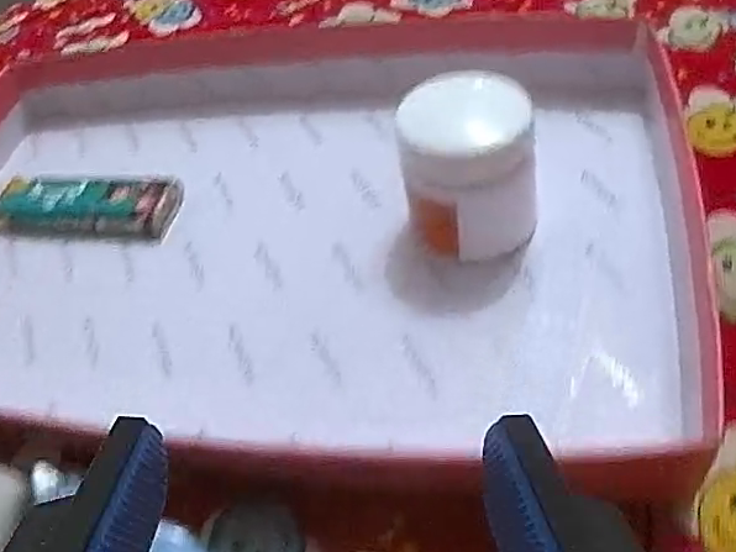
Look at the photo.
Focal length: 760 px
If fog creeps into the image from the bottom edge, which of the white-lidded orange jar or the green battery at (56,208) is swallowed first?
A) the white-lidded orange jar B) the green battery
B
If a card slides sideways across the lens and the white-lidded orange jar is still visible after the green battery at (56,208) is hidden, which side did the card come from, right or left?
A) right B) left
B
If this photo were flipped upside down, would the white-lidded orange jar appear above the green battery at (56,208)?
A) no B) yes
A
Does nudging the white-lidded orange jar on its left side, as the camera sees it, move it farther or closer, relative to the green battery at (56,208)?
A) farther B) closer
A
